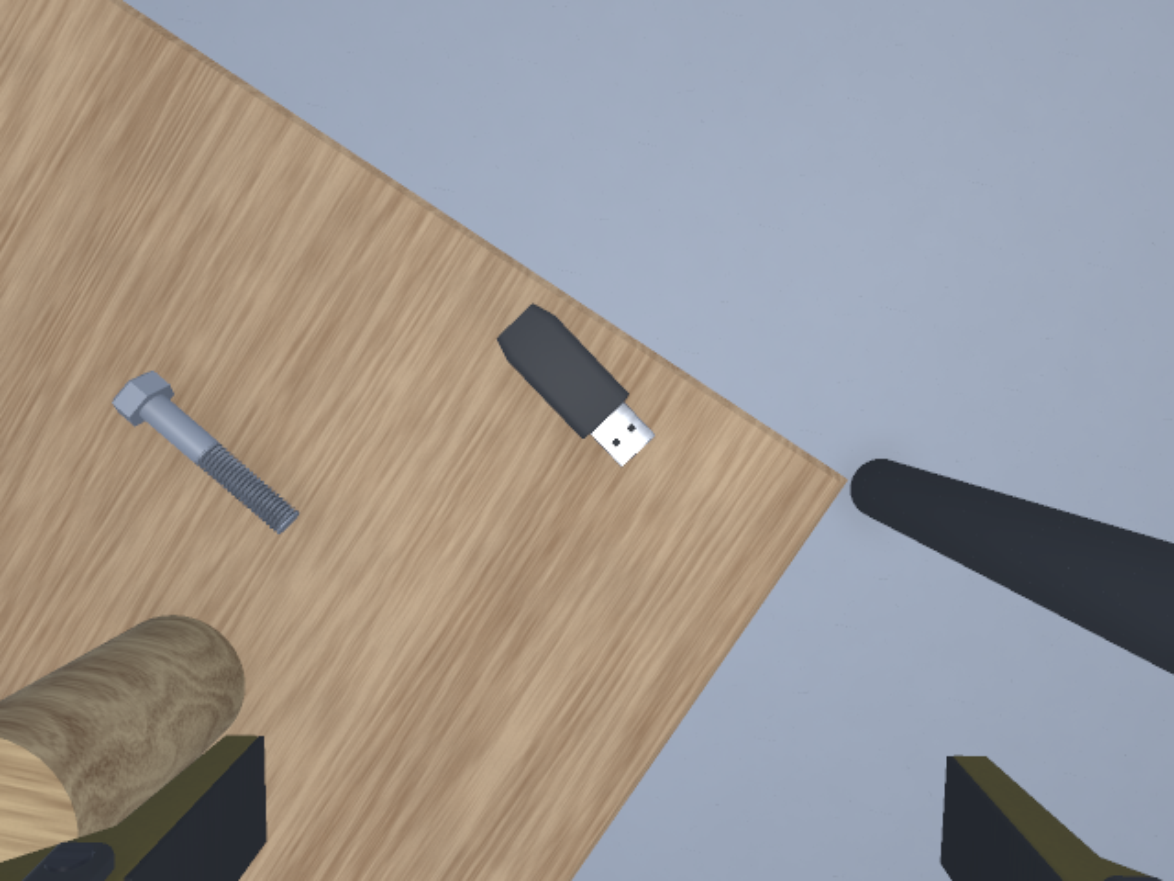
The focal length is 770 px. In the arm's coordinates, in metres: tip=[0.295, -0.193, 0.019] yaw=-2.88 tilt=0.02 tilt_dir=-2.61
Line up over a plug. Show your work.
Plug: at (573, 382)
Where the gripper would land: (597, 618)
Error right in the picture ≈ -0.008 m
Error up in the picture ≈ 0.064 m
Picture right, in the arm's axes = (cos(yaw), sin(yaw)) = (cos(-2.88), sin(-2.88)) = (-0.966, -0.259)
Picture up, in the arm's axes = (-sin(yaw), cos(yaw)) = (0.259, -0.966)
Move = error right × picture right + error up × picture up = -0.008 × (-0.966, -0.259) + 0.064 × (0.259, -0.966) = (0.024, -0.060) m
Goal = tip + move = (0.295, -0.193) + (0.024, -0.060) = (0.319, -0.253) m
Length of the move = √(0.024² + (-0.060)²) = 0.065 m
Lined up before moving (within 0.02 m)? 0.065 ≥ 0.02, so no
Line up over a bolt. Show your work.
Bolt: at (200, 446)
Where the gripper would land: (597, 618)
Error right in the picture ≈ -0.101 m
Error up in the picture ≈ 0.047 m
Picture right, in the arm's axes = (cos(yaw), sin(yaw)) = (cos(-2.88), sin(-2.88)) = (-0.966, -0.259)
Picture up, in the arm's axes = (-sin(yaw), cos(yaw)) = (0.259, -0.966)
Move = error right × picture right + error up × picture up = -0.101 × (-0.966, -0.259) + 0.047 × (0.259, -0.966) = (0.110, -0.019) m
Goal = tip + move = (0.295, -0.193) + (0.110, -0.019) = (0.405, -0.212) m
Length of the move = √(0.110² + (-0.019)²) = 0.112 m
Lined up before moving (within 0.02 m)? 0.112 ≥ 0.02, so no
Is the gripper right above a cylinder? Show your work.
Cylinder: at (112, 729)
Where the gripper would land: (597, 618)
Error right in the picture ≈ -0.100 m
Error up in the picture ≈ -0.007 m
Picture right, in the arm's axes = (cos(yaw), sin(yaw)) = (cos(-2.88), sin(-2.88)) = (-0.966, -0.259)
Picture up, in the arm's axes = (-sin(yaw), cos(yaw)) = (0.259, -0.966)
Move = error right × picture right + error up × picture up = -0.100 × (-0.966, -0.259) + (-0.007) × (0.259, -0.966) = (0.095, 0.033) m
Goal = tip + move = (0.295, -0.193) + (0.095, 0.033) = (0.390, -0.160) m
Length of the move = √(0.095² + 0.033²) = 0.101 m
Lined up (within 0.02 m)? 0.101 ≥ 0.02, so no
